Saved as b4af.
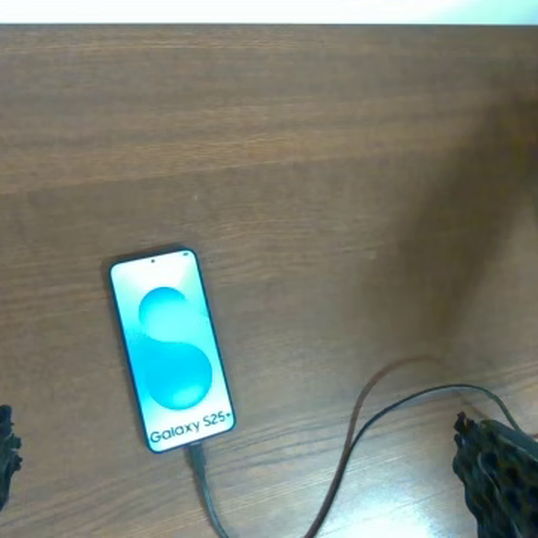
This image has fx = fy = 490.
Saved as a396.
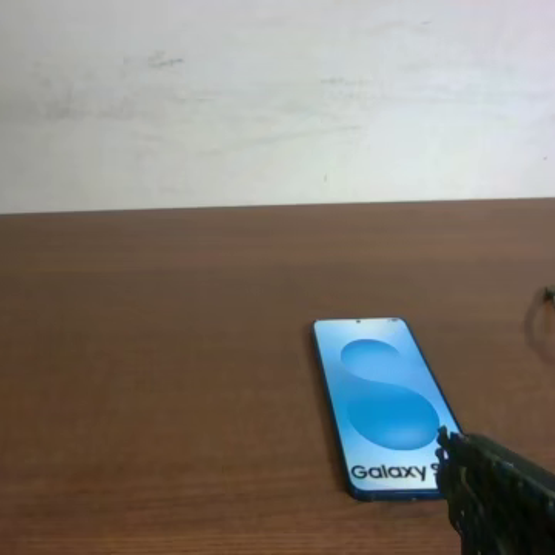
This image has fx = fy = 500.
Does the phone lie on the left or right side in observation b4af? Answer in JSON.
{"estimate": "left"}
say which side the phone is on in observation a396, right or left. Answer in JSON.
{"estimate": "right"}
